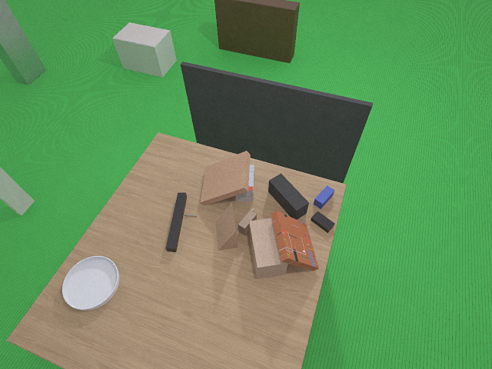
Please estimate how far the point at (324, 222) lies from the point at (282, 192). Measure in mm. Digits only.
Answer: 154
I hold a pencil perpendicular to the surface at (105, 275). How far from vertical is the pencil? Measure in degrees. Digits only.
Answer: 0
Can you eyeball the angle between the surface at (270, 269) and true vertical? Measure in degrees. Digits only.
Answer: 1
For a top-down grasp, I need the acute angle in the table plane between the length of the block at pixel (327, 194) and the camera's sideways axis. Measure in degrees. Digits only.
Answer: 48
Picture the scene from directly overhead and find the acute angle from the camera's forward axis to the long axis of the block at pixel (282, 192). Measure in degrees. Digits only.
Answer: 33
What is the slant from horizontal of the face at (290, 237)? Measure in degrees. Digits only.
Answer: 47
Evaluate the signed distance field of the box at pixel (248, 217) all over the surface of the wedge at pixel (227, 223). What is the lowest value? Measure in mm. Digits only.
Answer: 9
